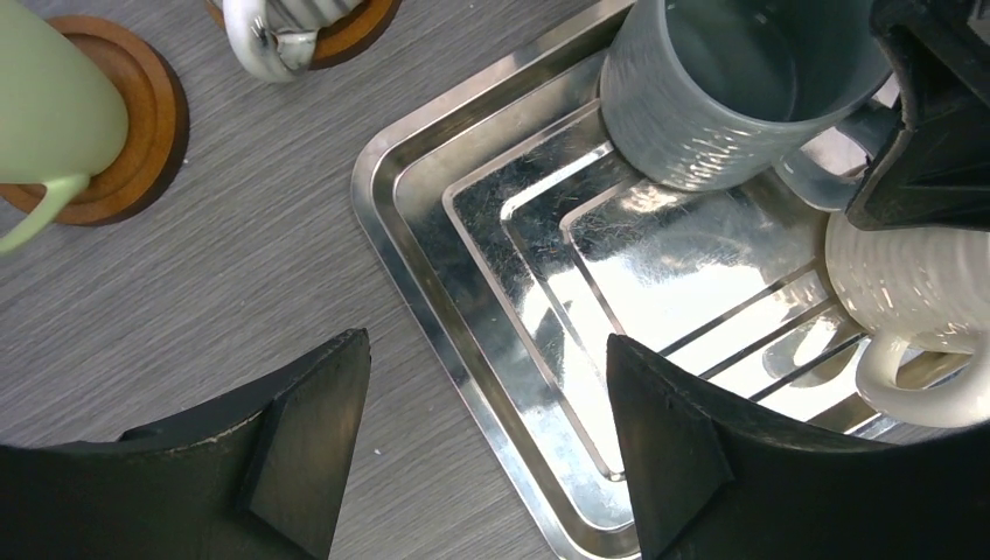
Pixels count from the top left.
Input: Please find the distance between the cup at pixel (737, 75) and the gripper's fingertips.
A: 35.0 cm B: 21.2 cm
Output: B
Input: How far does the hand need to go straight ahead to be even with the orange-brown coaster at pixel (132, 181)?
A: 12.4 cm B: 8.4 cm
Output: A
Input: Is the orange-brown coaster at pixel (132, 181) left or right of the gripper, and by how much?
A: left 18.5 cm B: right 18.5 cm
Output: A
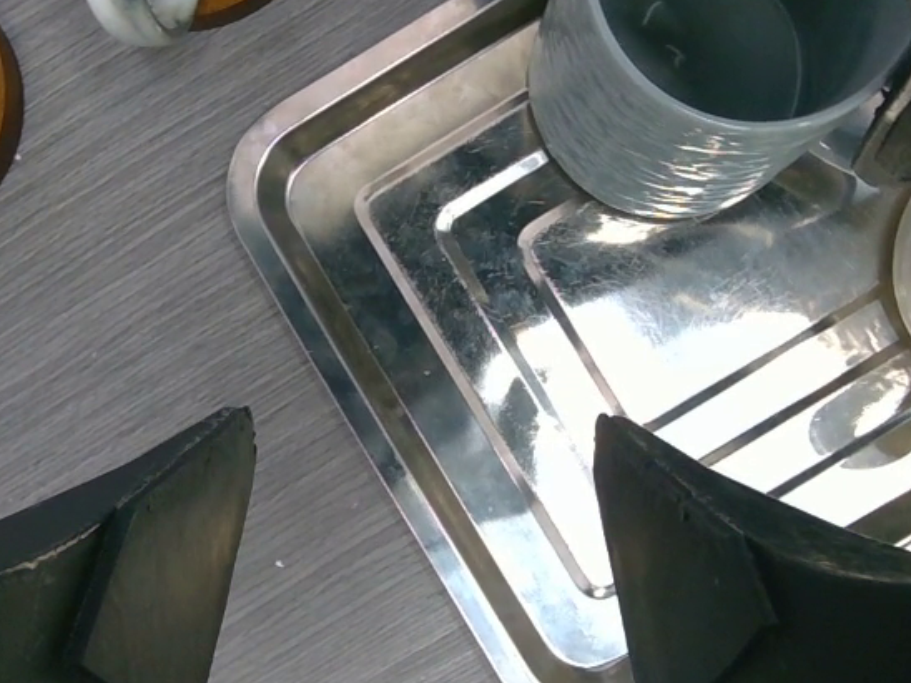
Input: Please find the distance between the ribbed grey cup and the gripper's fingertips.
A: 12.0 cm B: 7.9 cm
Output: A
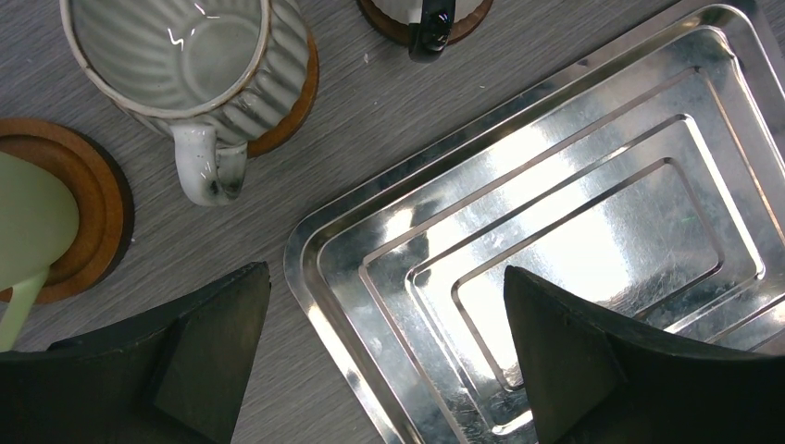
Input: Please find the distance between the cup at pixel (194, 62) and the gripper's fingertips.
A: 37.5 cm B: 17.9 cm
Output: B
